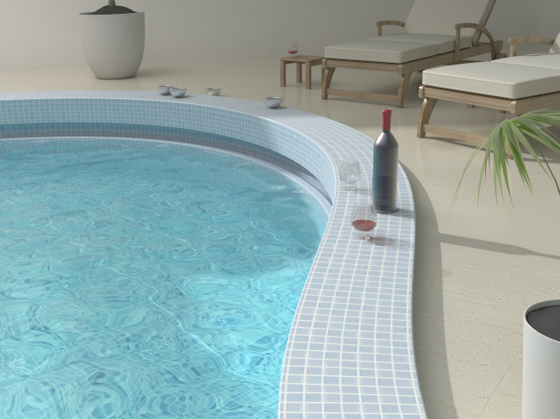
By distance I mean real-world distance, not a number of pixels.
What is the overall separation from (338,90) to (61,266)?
126 inches

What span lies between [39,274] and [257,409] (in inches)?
59.5

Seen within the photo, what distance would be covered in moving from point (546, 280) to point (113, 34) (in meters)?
5.50

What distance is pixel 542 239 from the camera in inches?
125

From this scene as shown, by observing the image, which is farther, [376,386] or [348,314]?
[348,314]

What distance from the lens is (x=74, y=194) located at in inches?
185

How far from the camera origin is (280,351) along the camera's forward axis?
9.26ft

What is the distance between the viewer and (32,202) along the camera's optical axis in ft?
14.9

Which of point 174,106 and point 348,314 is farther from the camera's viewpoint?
point 174,106

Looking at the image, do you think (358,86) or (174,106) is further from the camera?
(358,86)

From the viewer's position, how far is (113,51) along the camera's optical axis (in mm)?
7313

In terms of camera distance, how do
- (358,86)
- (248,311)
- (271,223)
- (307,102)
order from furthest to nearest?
(358,86) → (307,102) → (271,223) → (248,311)

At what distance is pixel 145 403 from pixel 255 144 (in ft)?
10.6

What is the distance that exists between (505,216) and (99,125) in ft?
12.5

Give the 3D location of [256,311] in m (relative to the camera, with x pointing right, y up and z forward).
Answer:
(-0.10, -0.41, 3.14)

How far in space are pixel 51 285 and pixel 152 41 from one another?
5.65m

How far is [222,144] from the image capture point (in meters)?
5.79

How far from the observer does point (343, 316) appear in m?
2.34

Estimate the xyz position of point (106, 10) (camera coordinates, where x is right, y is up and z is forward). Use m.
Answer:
(-1.70, 1.95, 7.33)

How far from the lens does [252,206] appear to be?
4427 mm

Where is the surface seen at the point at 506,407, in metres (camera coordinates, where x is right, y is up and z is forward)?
(0.58, -0.51, 2.02)

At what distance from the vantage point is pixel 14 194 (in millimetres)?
4705

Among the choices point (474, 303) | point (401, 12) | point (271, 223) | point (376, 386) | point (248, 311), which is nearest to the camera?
point (376, 386)
